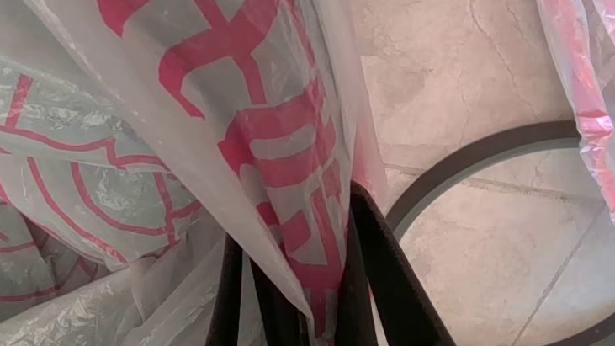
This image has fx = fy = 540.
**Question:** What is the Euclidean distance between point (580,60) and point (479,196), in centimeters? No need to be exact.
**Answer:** roughly 12 cm

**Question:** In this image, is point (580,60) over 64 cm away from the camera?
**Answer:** no

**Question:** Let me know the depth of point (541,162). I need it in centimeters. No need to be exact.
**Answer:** The depth is 41 cm.

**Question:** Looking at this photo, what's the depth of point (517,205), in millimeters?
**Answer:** The camera is 426 mm from point (517,205).

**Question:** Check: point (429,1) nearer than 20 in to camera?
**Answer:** yes

